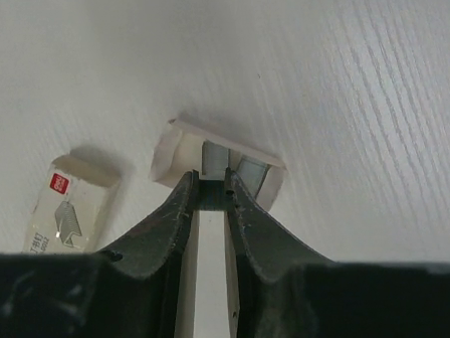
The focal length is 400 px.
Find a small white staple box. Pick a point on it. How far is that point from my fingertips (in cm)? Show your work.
Where the fingertips would meet: at (213, 179), depth ≈ 14.9 cm
Small white staple box: at (76, 195), depth ≈ 18.3 cm
Forward = object depth − fingertip depth = 18.3 − 14.9 = 3.4 cm
Right of the fingertips ≈ -6.4 cm
Down from the fingertips ≈ 1.2 cm
Straight-line distance = √(forward² + right² + down²) = √(3.4² + (-6.4)² + 1.2²) = 7.3 cm
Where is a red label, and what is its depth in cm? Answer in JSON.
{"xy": [58, 183], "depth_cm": 18.3}
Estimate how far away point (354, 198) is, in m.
0.18
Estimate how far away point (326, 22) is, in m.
0.17
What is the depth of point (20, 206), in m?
0.21
